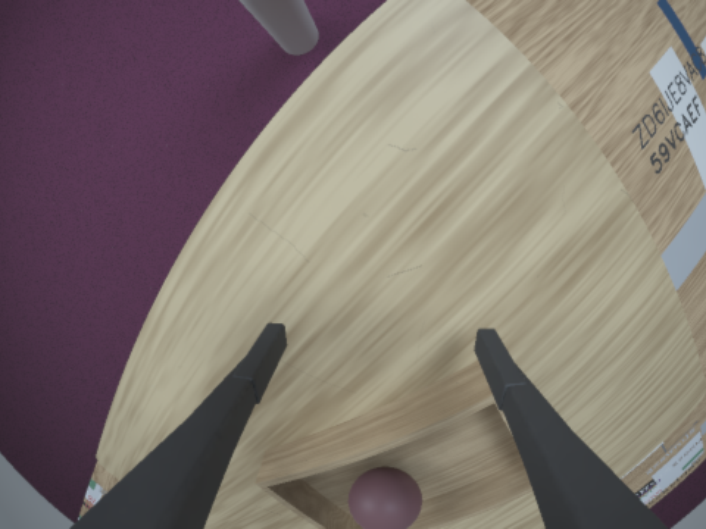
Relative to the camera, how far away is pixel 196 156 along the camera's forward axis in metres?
0.729

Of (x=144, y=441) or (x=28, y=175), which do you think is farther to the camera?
(x=28, y=175)

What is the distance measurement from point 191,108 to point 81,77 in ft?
1.587

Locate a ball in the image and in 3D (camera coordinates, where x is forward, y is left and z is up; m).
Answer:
(384, 498), at (0.142, -0.013, -0.122)

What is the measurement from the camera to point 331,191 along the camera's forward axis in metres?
0.131

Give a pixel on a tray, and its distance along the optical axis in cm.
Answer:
[439,462], 17.2 cm

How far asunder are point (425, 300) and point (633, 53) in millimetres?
165

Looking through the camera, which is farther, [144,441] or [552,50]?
[144,441]

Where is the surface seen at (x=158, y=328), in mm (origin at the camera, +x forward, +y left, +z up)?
(159, 107, -34)

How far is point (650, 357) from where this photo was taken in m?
0.146

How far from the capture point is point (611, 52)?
0.099 m

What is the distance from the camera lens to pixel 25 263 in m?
0.879

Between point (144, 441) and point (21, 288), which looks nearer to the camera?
point (144, 441)

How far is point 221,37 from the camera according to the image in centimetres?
63.3

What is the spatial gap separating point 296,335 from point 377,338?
1.50 inches

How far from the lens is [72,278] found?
0.871 metres

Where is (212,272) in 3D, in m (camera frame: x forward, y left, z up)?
(0.146, 0.066, -0.004)

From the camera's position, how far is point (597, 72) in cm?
10.4

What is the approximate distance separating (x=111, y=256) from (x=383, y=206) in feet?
3.377
